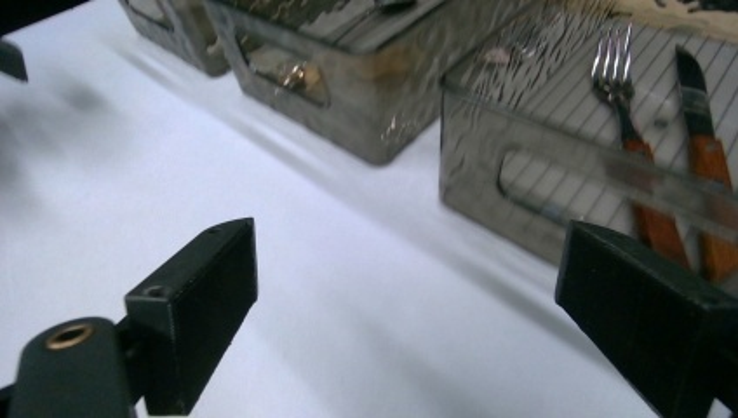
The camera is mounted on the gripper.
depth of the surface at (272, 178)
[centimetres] Maybe 23.8 cm.
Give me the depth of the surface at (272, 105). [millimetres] The depth is 275 mm.
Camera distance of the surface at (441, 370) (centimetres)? Somewhere near 15.7 cm.
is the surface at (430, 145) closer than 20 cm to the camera No
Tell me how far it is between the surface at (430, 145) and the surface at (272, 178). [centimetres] The distance is about 10.2 cm.
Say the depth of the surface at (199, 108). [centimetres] About 29.4 cm from the camera.
